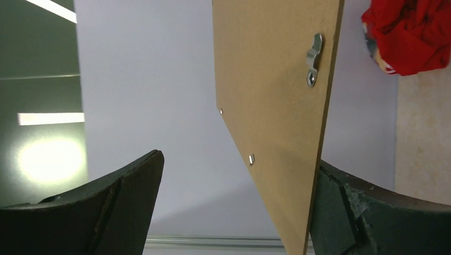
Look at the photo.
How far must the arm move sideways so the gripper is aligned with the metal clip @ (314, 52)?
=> 3 centimeters to the right
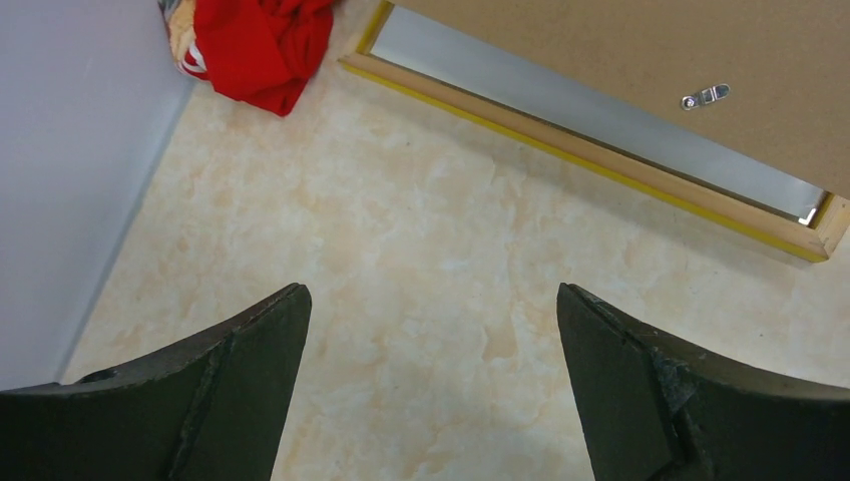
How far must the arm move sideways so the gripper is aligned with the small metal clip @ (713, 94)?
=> 15 centimeters to the right
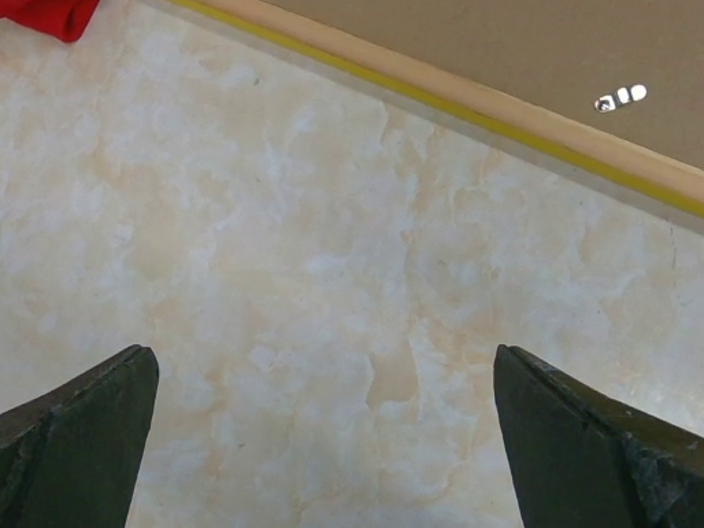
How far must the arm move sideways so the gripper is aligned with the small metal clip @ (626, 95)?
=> 15 centimeters to the right
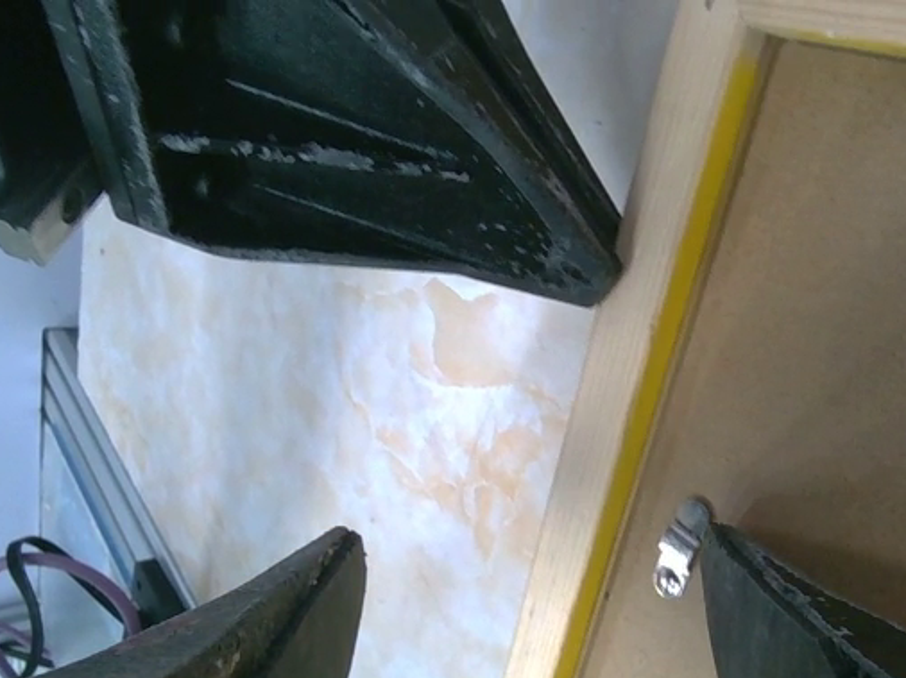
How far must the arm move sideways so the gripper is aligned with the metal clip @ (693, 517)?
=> 3 centimeters to the right
